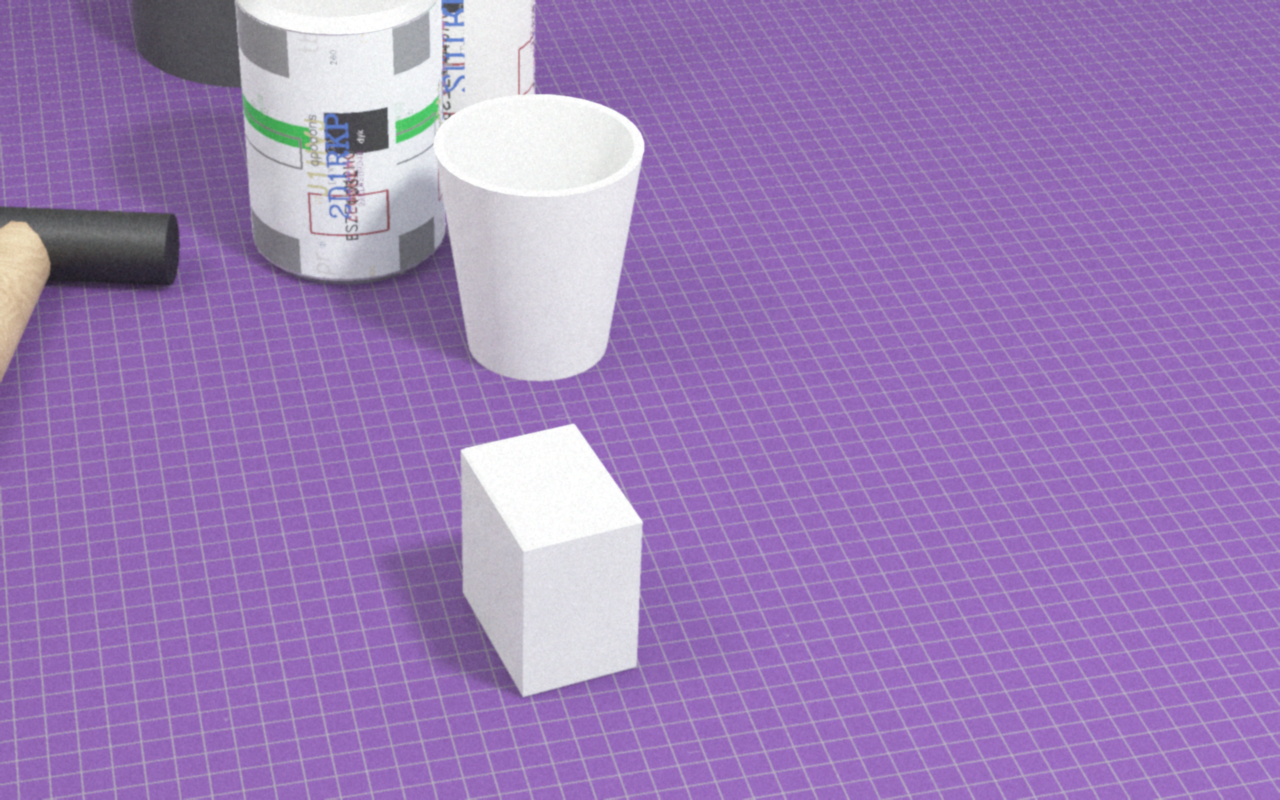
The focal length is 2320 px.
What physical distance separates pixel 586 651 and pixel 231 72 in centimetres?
40.9

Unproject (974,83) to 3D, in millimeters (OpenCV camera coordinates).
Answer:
(148, -140, 1028)

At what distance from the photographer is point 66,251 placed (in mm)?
854

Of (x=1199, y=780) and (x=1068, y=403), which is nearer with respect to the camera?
(x=1199, y=780)

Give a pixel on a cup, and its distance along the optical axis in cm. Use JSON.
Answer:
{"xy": [538, 240], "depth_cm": 78.4}

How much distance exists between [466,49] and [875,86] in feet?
0.653

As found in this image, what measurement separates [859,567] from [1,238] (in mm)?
339

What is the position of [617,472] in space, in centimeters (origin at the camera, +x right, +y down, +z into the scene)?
(-0.8, 2.4, 78.4)

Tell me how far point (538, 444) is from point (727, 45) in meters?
0.399

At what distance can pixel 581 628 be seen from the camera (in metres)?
0.684

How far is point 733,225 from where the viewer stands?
36.24 inches

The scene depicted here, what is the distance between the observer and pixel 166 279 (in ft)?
2.823

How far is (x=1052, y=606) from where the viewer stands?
28.88 inches

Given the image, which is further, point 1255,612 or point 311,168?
point 311,168

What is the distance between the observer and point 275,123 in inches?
33.04

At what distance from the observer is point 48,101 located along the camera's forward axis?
3.238 feet

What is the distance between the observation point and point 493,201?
777mm

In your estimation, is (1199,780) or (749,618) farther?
(749,618)
